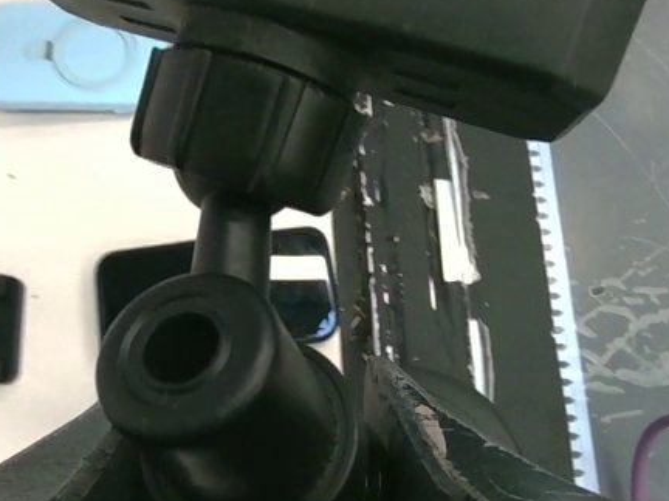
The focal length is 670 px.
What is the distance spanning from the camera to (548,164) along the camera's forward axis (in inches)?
18.17

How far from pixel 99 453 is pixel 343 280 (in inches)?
13.77

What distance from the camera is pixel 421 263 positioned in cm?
44.0

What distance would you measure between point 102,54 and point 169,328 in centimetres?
42.7

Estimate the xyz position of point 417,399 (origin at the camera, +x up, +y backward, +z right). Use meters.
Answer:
(-0.026, -0.115, 0.014)

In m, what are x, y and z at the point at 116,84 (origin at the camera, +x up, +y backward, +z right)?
(0.112, -0.445, -0.147)

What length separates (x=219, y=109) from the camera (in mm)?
76

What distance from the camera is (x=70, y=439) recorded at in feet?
0.305

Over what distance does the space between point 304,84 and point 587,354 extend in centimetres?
39.6

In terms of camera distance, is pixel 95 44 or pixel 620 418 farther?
pixel 95 44

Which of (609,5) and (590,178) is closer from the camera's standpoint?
(609,5)

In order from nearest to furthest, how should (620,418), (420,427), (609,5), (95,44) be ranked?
(609,5) → (420,427) → (620,418) → (95,44)

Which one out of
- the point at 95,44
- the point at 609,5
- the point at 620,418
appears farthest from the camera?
the point at 95,44

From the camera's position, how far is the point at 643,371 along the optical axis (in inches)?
16.82

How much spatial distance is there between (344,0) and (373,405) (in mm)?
81

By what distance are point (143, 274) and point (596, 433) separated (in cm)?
29.8

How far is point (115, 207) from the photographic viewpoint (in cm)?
43.9

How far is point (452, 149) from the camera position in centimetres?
46.1

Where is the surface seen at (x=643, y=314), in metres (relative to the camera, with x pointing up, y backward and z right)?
(-0.041, -0.437, 0.193)

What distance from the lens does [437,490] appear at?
0.080 meters

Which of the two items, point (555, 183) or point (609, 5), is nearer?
point (609, 5)

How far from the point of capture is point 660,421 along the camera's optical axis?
41.6cm
